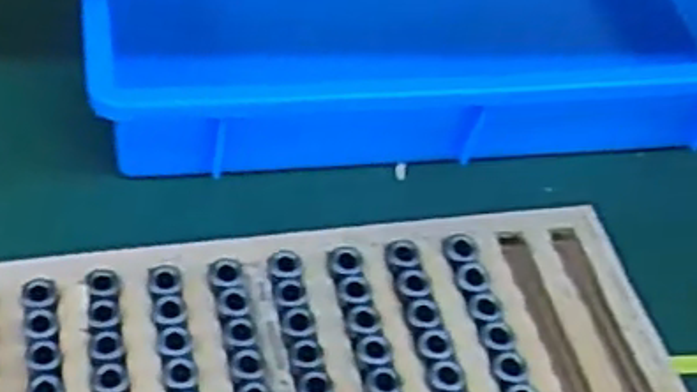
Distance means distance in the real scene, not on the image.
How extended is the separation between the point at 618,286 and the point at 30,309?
11.72 inches

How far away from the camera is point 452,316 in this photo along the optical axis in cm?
49.8

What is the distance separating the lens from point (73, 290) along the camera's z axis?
0.47 m

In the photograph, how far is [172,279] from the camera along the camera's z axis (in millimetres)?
482

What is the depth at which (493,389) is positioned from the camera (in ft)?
1.55

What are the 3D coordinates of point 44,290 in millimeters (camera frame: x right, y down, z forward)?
(-147, 46, 467)

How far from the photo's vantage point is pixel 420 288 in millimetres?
504

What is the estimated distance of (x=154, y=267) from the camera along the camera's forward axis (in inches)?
19.14

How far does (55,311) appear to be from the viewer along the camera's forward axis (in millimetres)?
462

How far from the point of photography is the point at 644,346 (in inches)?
20.14

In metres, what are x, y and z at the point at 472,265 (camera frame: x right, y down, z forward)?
(0.061, 0.035, 0.515)

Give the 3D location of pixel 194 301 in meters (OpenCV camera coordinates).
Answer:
(-0.075, 0.051, 0.480)

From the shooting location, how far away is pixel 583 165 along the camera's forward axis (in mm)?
619
